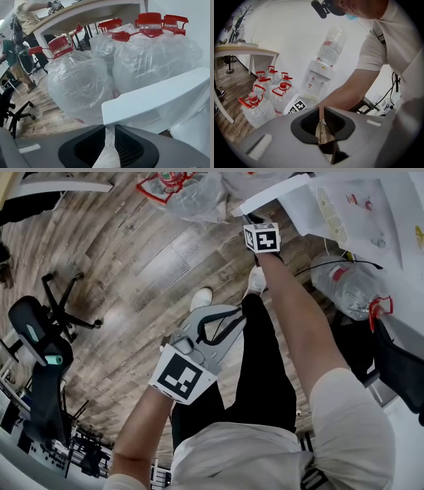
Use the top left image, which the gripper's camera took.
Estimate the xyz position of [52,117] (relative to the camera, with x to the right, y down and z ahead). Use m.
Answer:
(-0.529, 0.318, 0.622)

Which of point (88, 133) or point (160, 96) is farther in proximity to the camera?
point (160, 96)

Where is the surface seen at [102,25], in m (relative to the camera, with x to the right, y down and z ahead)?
(-0.014, -0.261, 0.294)

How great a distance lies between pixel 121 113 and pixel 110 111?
0.017 m

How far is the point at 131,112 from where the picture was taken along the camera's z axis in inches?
3.79

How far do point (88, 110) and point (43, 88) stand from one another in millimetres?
1487

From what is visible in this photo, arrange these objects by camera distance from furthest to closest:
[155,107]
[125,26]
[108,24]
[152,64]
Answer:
[108,24] > [125,26] > [152,64] > [155,107]

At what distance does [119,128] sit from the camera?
0.287 ft

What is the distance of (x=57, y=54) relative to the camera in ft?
0.705

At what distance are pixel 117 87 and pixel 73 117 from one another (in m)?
0.201

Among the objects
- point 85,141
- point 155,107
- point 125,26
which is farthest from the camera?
point 125,26

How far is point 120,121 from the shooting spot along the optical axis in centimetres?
9.5

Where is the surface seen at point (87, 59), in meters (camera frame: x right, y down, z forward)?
(-0.054, -0.076, 0.228)

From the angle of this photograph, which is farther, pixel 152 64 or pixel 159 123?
pixel 152 64

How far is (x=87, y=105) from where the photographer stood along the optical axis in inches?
8.71

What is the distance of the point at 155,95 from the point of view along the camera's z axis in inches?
3.93

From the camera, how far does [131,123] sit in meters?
0.099

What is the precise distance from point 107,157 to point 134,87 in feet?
1.360

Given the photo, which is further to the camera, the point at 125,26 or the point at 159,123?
the point at 125,26

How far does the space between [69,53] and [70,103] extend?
152mm

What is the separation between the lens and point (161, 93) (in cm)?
9.9

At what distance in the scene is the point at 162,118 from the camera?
102 mm

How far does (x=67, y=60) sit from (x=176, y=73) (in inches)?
11.50
